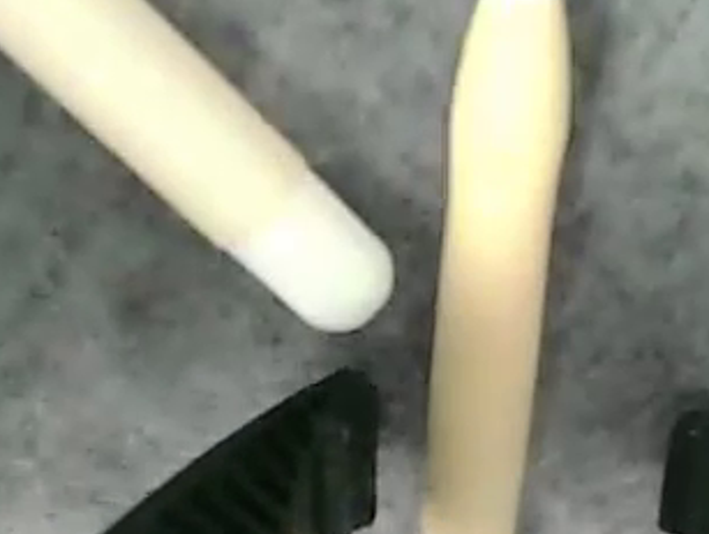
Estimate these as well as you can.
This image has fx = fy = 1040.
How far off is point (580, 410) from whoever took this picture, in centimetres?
11.6 centimetres
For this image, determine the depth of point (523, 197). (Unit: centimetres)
9.4 centimetres
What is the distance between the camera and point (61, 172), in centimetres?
10.8 centimetres
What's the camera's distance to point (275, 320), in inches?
4.5 inches
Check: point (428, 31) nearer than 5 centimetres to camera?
no
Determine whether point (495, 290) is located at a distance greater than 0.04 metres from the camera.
yes
